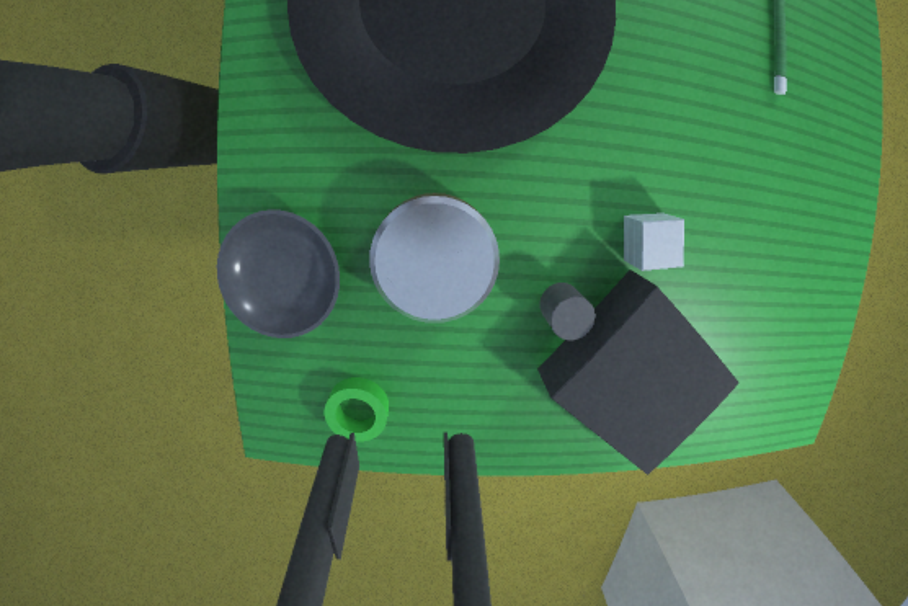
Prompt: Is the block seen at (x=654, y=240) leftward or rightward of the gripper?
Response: right

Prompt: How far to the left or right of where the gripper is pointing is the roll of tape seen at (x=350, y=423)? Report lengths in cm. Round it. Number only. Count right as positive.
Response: -6

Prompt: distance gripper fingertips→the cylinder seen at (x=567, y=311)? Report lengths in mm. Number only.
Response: 225

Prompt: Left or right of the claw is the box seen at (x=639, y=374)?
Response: right

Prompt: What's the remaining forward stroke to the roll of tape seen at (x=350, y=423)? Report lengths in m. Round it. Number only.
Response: 0.22

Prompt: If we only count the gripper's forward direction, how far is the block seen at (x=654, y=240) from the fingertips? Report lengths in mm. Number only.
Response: 202

